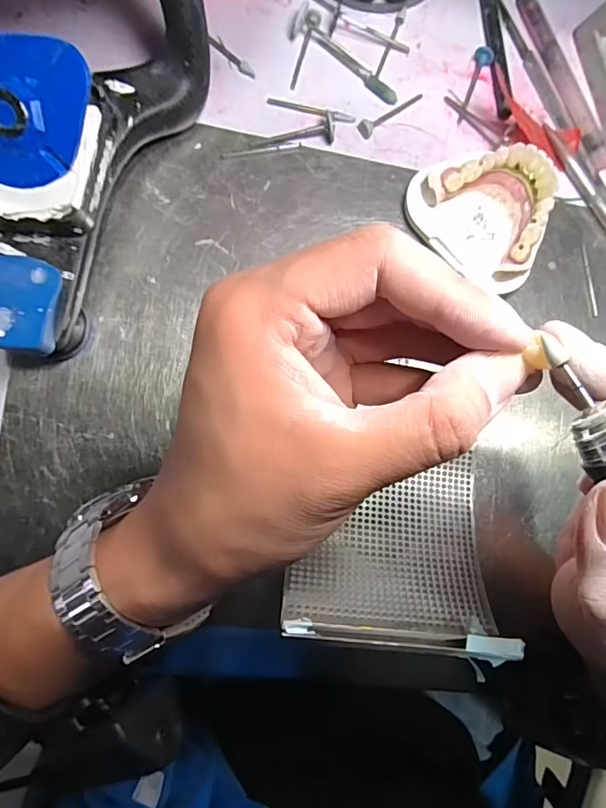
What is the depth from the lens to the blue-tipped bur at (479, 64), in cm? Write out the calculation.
Edges: (487, 46), (460, 120)
True size across the view ≈ 4.6 cm
Size in the image = √((487 - 460)² + (120 - 46)²) = 79 px
Focal length ≈ 480 px
Distance from the camera = focal length · true size / size in the image = 480 · 4.6 / 79 = 27.9 cm
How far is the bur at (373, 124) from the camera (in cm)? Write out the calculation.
Edges: (361, 136), (419, 93)
True size across the view ≈ 4.1 cm
Size in the image = √((419 - 361)² + (136 - 93)²) = 72 px
Distance from the camera = focal length · true size / size in the image = 480 · 4.1 / 72 = 27.3 cm
